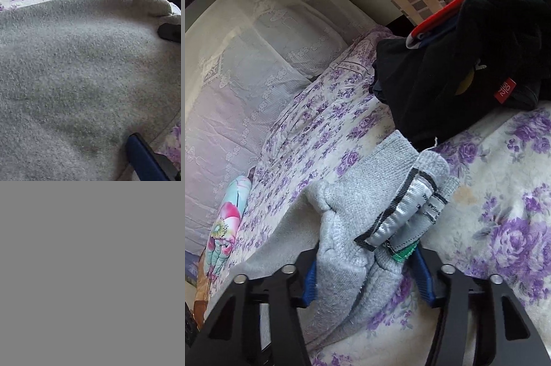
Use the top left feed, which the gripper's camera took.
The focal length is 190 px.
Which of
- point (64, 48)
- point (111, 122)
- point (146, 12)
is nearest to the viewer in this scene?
point (111, 122)

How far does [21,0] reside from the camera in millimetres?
209

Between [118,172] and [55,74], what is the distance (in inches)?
2.91

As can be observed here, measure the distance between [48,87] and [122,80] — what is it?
0.170 ft

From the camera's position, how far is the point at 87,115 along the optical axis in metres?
0.11

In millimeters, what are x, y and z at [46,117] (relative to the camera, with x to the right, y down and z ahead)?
(-25, 16, 106)

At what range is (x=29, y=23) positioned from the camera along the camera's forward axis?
0.487 feet

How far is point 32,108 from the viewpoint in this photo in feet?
0.35

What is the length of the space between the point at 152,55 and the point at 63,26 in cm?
8.0

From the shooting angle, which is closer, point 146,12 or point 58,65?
point 58,65

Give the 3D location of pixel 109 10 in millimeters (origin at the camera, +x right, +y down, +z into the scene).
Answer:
(22, -79, 175)

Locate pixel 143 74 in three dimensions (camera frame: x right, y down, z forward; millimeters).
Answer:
(41, -12, 141)

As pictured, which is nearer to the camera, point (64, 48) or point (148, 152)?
point (148, 152)

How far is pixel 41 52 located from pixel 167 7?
0.14 m

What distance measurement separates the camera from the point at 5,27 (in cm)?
14.0

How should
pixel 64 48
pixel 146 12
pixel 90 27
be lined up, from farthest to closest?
pixel 146 12
pixel 90 27
pixel 64 48

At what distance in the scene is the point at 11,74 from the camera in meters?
0.12

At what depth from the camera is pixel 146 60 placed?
149mm

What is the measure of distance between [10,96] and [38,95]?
0.02 meters

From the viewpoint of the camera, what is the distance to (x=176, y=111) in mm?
131

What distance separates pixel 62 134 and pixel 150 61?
0.09 m

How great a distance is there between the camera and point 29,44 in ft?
0.44

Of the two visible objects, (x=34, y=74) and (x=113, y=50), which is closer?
(x=34, y=74)
